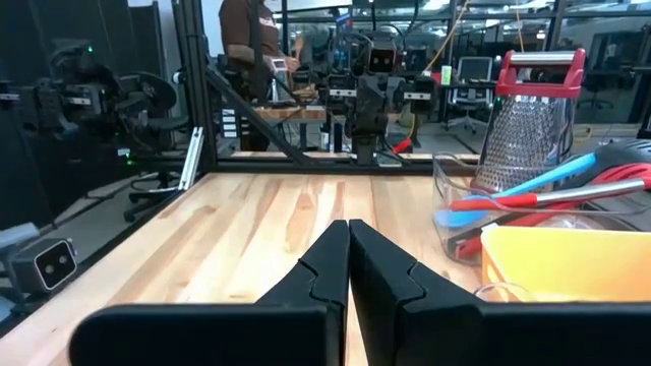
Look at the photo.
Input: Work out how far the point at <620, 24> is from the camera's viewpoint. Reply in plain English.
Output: The camera is 405 cm from the point at <620, 24>.
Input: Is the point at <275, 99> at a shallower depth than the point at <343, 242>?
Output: no
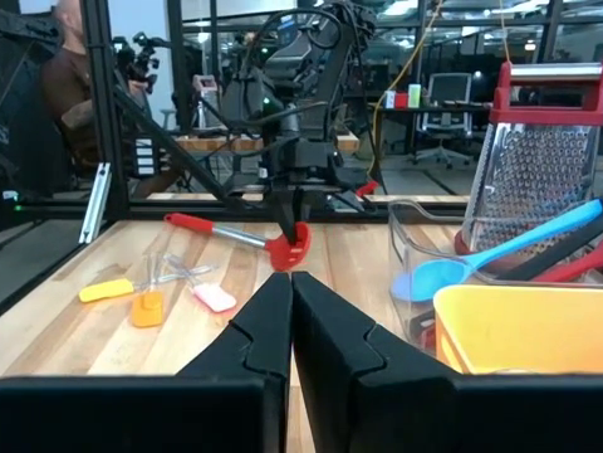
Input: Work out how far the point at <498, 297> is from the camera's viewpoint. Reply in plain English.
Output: The camera is 35 cm from the point at <498, 297>.
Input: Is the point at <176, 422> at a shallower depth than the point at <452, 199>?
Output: yes
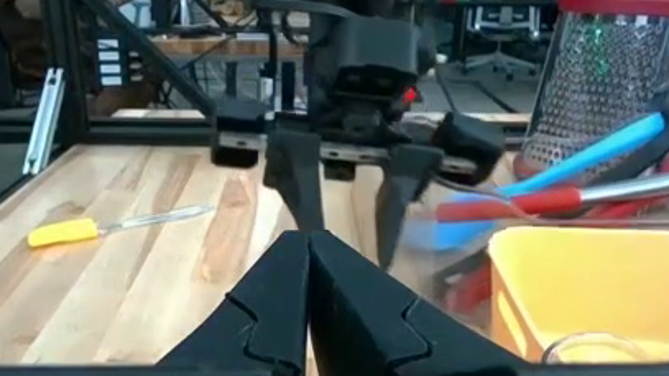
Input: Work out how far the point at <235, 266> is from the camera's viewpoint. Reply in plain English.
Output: The camera is 44 cm from the point at <235, 266>.
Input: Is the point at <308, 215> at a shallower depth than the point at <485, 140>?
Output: yes
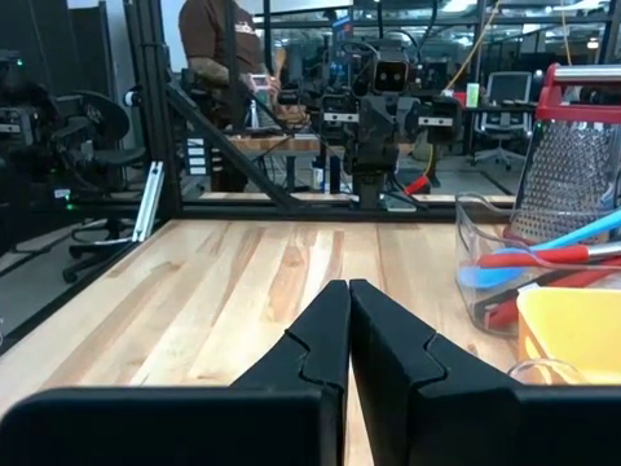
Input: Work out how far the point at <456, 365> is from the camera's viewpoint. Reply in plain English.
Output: The camera is 6 cm from the point at <456, 365>.
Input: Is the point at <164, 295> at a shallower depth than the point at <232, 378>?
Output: no
